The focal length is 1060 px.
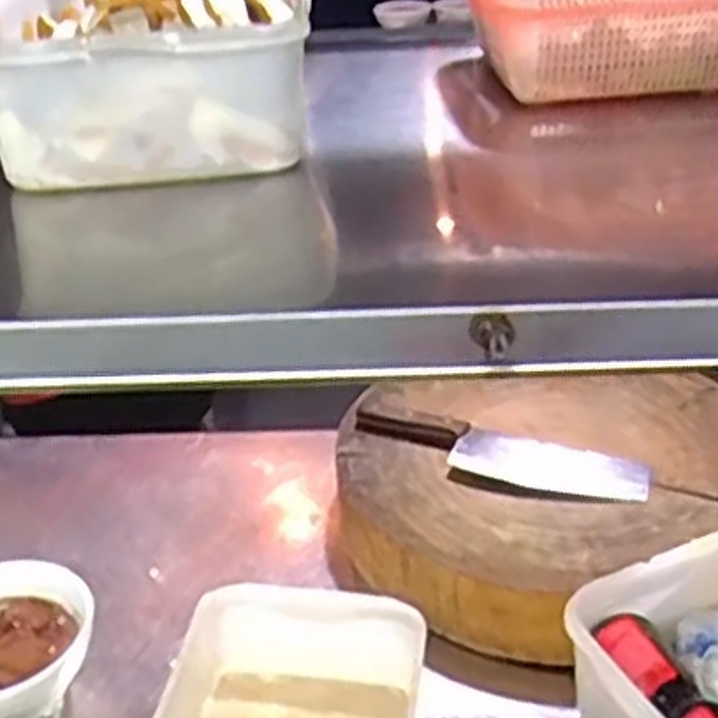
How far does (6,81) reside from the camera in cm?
60.8

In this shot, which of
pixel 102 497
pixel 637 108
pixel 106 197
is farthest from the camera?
pixel 102 497

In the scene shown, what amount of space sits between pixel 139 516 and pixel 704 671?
65.8 cm

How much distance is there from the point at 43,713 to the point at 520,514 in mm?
479

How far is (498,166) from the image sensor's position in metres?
0.731

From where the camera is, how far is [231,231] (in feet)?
2.184

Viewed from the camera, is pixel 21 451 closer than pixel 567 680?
No

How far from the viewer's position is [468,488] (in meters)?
1.119

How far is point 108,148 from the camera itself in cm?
63.2

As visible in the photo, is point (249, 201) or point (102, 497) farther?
point (102, 497)

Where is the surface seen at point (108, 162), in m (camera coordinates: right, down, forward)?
(-0.152, -0.119, 0.636)

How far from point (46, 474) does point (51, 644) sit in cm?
41.4

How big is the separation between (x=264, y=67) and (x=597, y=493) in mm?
656

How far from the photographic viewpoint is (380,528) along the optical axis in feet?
3.467

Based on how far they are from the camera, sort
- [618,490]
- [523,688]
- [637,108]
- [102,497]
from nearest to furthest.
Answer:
[637,108] → [523,688] → [618,490] → [102,497]

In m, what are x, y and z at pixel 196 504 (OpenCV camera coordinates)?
(-0.192, 0.171, 1.264)

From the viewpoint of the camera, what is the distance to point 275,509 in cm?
123.1

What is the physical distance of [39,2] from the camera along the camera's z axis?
82.1 cm

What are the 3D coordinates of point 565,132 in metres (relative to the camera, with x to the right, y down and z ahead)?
(0.145, -0.158, 0.734)

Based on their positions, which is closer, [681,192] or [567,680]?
[681,192]

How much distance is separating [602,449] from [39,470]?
0.692 meters

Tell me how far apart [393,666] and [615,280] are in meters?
0.399

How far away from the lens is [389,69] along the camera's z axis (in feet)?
2.733
